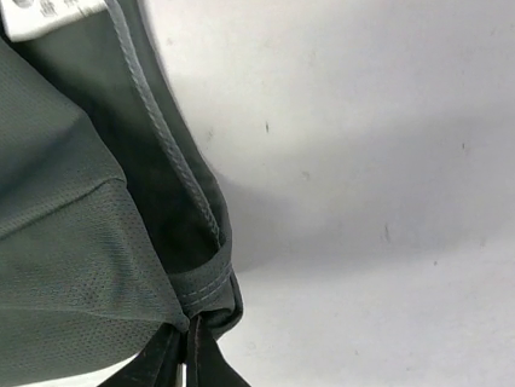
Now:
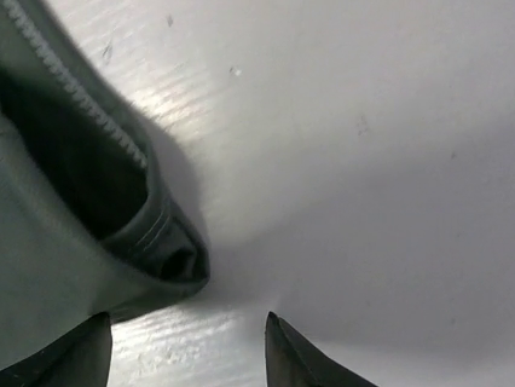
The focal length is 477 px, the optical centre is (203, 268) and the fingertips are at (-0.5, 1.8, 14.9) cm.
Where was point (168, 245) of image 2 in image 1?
[218, 302]
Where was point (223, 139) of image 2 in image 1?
[284, 220]
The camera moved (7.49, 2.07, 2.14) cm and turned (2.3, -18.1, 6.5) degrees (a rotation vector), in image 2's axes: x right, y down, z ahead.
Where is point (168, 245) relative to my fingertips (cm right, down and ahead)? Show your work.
Same point in image 1: (218, 302)
Lens distortion: small
With the camera's turn undone = (218, 302) rotated by (-2.3, 18.1, -6.5) degrees = (381, 313)
Shift in x = 381 - 168 = 213 px
Pixels from centre = 381 - 203 = 178 px
Depth = (focal length × move right - pixels from centre × move ahead) / shift = (477 × 7.49 - 178 × 2.14) / 213 = (3572.73 - 380.92) / 213 = 3191.81 / 213 = 15.0 cm
Right of the camera = (x - centre x) × depth / focal length = (168 - 203) × 15.0 / 477 = -1.1 cm
Down from the camera = (y - centre y) × depth / focal length = (245 - 268) × 15.0 / 477 = -0.7 cm
Offset = (right, down, depth) - fingertips = (-1.1, -0.7, 15.0) - (-0.5, 1.8, 14.9) = (-0.6, -2.5, 0.1) cm
Would closing now pinch that exact spot? no
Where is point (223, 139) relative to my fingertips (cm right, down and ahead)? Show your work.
Same point in image 1: (284, 220)
Lens distortion: small
With the camera's turn undone = (284, 220) rotated by (-2.3, 18.1, -6.5) degrees = (447, 216)
Shift in x = 447 - 223 = 224 px
Pixels from centre = 447 - 203 = 244 px
Depth = (focal length × move right - pixels from centre × move ahead) / shift = (477 × 7.49 - 244 × 2.14) / 224 = (3572.73 - 522.16) / 224 = 3050.57 / 224 = 13.6 cm
Right of the camera = (x - centre x) × depth / focal length = (223 - 203) × 13.6 / 477 = 0.6 cm
Down from the camera = (y - centre y) × depth / focal length = (139 - 268) × 13.6 / 477 = -3.7 cm
Offset = (right, down, depth) - fingertips = (0.6, -3.7, 13.6) - (-0.5, 1.8, 14.9) = (1.1, -5.5, -1.3) cm
Would closing now pinch that exact spot? no
